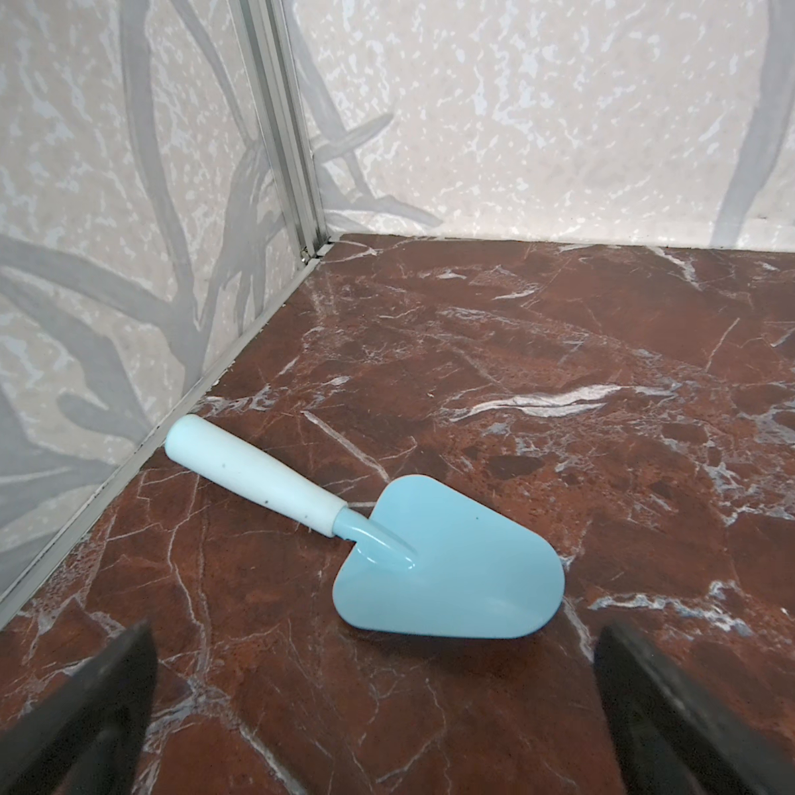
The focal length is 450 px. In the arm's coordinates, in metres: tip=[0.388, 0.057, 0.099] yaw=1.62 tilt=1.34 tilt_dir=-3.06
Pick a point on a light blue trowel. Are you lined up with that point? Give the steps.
Light blue trowel: at (447, 570)
Going straight down, the gripper lands at: (405, 771)
Error right in the picture ≈ 0.023 m
Error up in the picture ≈ 0.061 m
Picture right, in the arm's axes = (cos(yaw), sin(yaw)) = (cos(1.62), sin(1.62)) = (-0.049, 0.999)
Picture up, in the arm's axes = (-sin(yaw), cos(yaw)) = (-0.999, -0.049)
Move = error right × picture right + error up × picture up = 0.023 × (-0.049, 0.999) + 0.061 × (-0.999, -0.049) = (-0.062, 0.020) m
Target = tip + move = (0.388, 0.057) + (-0.062, 0.020) = (0.326, 0.077) m
Length of the move = √((-0.062)² + 0.020²) = 0.065 m
Lined up (within 0.02 m)? 0.065 ≥ 0.02, so no
